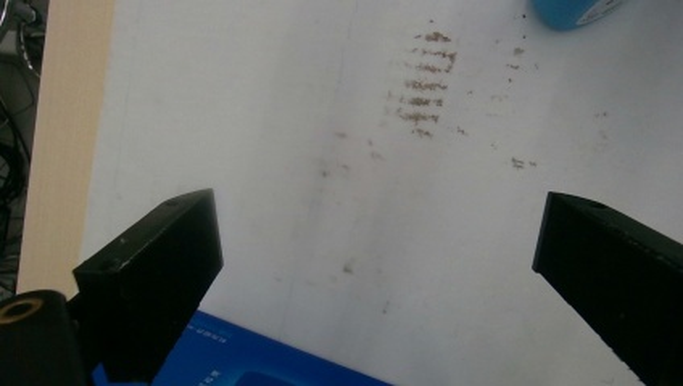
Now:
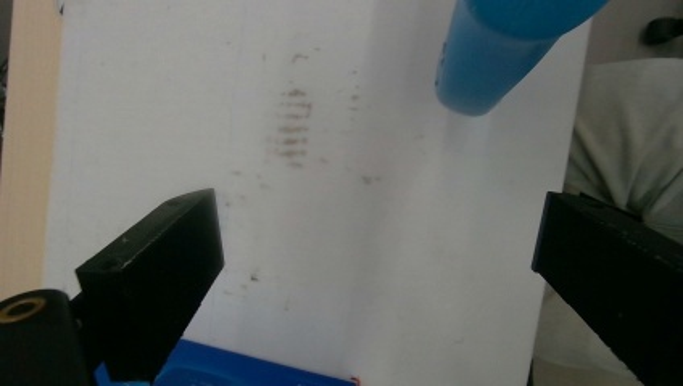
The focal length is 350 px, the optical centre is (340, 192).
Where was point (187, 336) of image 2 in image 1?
[254, 328]
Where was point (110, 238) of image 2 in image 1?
[168, 199]
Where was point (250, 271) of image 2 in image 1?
[344, 260]
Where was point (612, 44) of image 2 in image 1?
out of view
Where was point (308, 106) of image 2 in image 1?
[450, 58]
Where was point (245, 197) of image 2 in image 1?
[349, 167]
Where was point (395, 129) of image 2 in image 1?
[568, 100]
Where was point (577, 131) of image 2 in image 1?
out of view
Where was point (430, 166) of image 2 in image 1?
[611, 155]
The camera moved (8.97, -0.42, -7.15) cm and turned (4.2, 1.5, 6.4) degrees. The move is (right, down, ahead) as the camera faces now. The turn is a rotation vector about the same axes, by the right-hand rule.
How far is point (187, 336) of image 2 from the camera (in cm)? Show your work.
Match in image 1: (254, 328)
Lens distortion: small
With the camera's turn undone = (254, 328) rotated by (-4.2, -1.5, -6.4) degrees = (259, 369)
Parallax in x = 259 − 187 = 72 px
Pixels from centre = 259 − 340 = -81 px
Depth = (focal length × move right − pixels from centre × move ahead) ÷ parallax = (350 × 8.97 − (-81) × (-7.15)) ÷ 72 = (3139.5 − 579.15) ÷ 72 = 2560.35 ÷ 72 = 35.6 cm
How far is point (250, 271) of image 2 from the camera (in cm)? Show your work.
Match in image 1: (344, 260)
Lens distortion: small
With the camera's turn undone = (344, 260) rotated by (-4.2, -1.5, -6.4) degrees = (344, 287)
Parallax in x = 344 − 250 = 94 px
Pixels from centre = 344 − 340 = 4 px
Depth = (focal length × move right − pixels from centre × move ahead) ÷ parallax = (350 × 8.97 − 4 × (-7.15)) ÷ 94 = (3139.5 − (-28.6)) ÷ 94 = 3168.1 ÷ 94 = 33.7 cm
